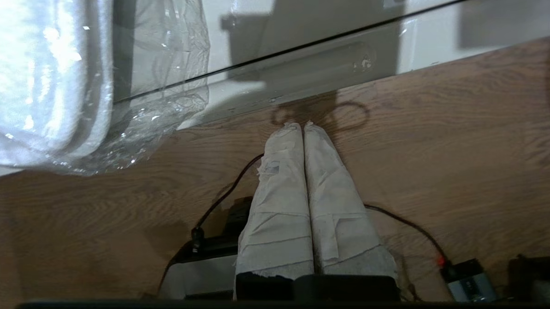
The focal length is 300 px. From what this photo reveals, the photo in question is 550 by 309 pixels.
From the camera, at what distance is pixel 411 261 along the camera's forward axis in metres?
0.864

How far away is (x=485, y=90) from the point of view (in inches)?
26.55

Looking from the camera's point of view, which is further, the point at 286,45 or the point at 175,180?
the point at 175,180

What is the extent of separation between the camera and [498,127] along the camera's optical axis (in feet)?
2.293

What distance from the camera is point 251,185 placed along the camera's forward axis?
2.811ft

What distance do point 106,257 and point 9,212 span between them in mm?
379

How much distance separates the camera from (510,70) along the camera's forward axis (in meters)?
0.652

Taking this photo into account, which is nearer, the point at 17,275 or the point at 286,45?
the point at 286,45

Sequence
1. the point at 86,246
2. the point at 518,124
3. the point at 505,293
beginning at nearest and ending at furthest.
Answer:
the point at 518,124 → the point at 505,293 → the point at 86,246

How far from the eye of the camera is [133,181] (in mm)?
918

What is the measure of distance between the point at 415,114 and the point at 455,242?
39.3 cm

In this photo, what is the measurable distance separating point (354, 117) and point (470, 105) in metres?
0.265

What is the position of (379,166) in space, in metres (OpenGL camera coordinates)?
(0.275, -0.030, -0.778)

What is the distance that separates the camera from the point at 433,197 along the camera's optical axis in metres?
0.786

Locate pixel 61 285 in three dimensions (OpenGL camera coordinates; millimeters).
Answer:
(-821, -504, -1149)

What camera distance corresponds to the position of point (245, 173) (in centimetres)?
84.8

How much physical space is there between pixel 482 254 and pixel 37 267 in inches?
60.09
